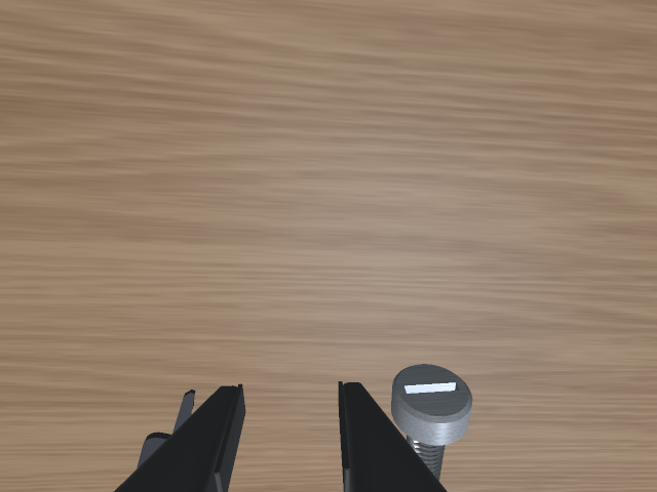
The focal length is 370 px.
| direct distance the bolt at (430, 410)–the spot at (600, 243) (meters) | 0.090 |
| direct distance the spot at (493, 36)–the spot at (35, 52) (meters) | 0.133 |
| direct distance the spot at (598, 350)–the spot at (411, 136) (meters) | 0.129 |
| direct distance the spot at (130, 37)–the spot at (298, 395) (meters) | 0.143 |
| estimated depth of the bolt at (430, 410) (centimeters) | 13.6 |
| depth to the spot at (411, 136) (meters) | 0.122 |
